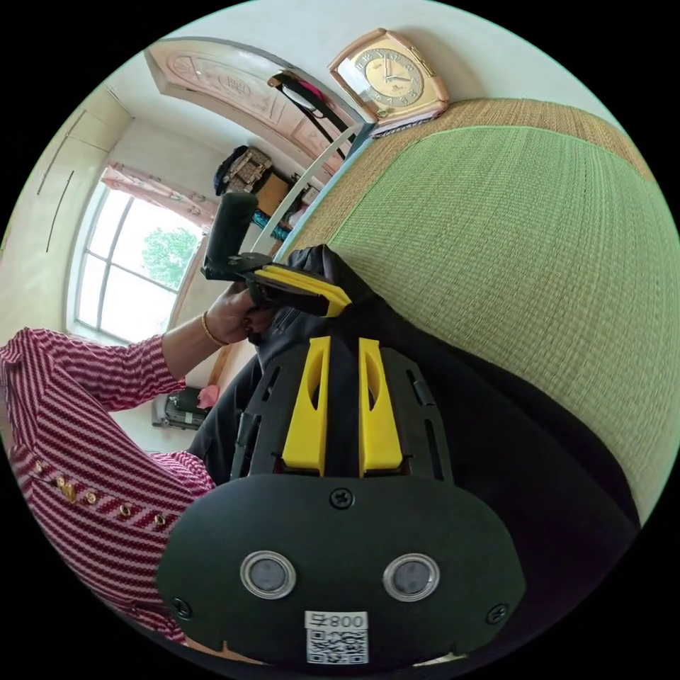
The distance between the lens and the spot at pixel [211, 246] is 185 millimeters.
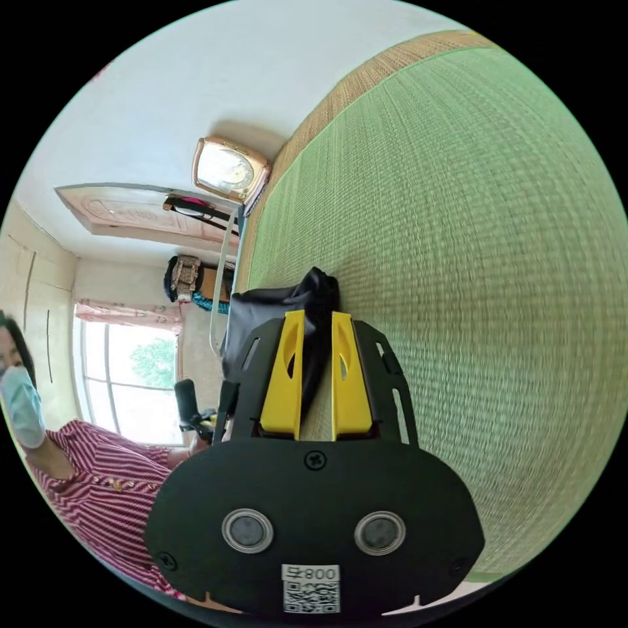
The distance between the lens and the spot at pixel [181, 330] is 2523 millimeters.
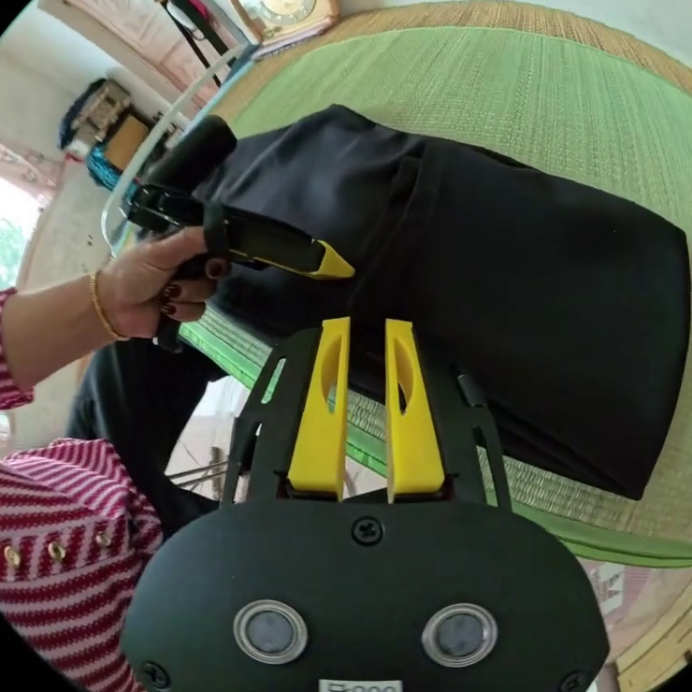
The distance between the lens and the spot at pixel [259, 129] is 410 millimeters.
